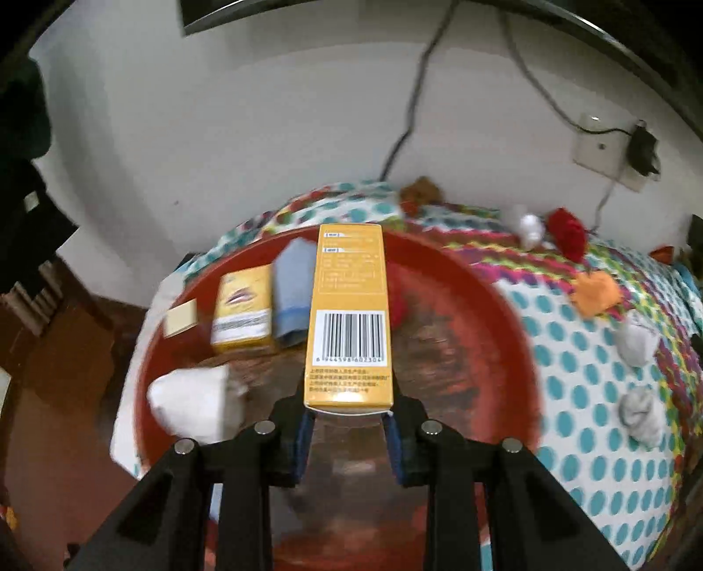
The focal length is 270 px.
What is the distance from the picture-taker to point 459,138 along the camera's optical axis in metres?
0.300

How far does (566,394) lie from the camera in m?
0.178

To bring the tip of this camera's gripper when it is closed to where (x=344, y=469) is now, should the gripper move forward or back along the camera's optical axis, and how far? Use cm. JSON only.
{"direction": "forward", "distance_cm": 3.9}

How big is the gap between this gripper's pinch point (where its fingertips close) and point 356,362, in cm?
3.5

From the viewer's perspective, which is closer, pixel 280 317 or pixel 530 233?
pixel 280 317

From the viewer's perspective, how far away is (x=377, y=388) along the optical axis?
0.301 feet

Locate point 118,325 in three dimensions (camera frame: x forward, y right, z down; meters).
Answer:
(0.750, -0.861, 0.081)

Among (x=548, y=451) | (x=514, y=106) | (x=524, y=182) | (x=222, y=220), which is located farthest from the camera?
(x=222, y=220)

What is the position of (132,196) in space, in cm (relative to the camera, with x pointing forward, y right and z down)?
(49.0, -55.0, -27.6)

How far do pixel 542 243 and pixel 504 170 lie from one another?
12.1 centimetres

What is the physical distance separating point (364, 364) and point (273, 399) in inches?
5.52

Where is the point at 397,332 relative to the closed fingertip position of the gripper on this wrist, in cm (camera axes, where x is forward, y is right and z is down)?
(10.9, 4.6, -0.9)

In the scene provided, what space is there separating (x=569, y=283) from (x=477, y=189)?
195mm

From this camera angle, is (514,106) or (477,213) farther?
(477,213)

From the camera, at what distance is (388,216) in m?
0.318

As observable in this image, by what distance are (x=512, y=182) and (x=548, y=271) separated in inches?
5.91

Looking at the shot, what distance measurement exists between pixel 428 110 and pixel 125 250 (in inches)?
37.65

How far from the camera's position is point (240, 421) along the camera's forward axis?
7.53 inches

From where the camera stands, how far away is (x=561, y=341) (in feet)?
0.697

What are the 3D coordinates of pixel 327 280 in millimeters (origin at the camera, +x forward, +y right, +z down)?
(117, -8, -10)

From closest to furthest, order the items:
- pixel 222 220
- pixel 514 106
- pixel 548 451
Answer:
pixel 548 451, pixel 514 106, pixel 222 220

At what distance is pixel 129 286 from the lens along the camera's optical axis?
2.869ft

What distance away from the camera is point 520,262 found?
286mm

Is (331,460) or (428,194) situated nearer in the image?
(331,460)

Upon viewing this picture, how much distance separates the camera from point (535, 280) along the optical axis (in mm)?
267

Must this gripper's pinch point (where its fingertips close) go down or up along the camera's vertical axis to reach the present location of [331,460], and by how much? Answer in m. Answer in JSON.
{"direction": "down", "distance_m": 0.080}

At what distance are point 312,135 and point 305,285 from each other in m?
0.261
